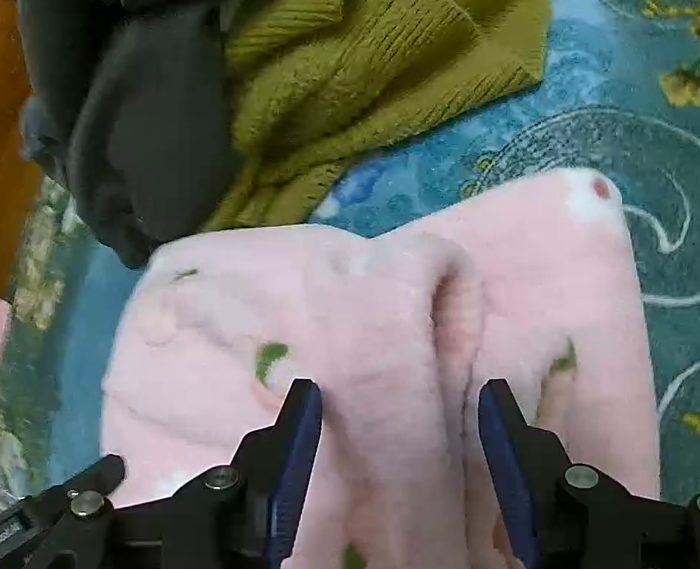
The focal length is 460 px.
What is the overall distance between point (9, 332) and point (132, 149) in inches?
35.62

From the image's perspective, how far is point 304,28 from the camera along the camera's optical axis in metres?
0.23

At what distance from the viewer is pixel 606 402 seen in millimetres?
124

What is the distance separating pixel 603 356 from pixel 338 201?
20.5cm

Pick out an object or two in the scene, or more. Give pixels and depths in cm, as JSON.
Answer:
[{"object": "olive knit sweater", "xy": [391, 40], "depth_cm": 22.8}, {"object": "dark grey garment", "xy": [192, 7], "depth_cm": 22.0}]

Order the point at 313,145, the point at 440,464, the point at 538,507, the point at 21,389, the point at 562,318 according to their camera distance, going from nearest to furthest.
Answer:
the point at 538,507 < the point at 440,464 < the point at 562,318 < the point at 313,145 < the point at 21,389

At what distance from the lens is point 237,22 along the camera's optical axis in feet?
0.76

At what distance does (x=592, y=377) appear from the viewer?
0.13 meters

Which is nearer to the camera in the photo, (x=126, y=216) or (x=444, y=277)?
(x=444, y=277)

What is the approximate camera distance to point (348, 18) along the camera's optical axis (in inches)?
8.92

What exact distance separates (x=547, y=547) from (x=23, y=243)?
1.15 meters

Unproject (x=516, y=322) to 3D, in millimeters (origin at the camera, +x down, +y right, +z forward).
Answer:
(12, 52, 137)

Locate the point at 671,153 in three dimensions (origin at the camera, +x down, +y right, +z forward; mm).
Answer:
(-62, 150, 170)

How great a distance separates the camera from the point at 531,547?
6.5cm

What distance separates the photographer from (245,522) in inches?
2.87

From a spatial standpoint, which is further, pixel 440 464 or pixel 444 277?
pixel 444 277

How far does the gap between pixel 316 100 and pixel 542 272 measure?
0.17 meters

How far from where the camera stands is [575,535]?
0.06 m
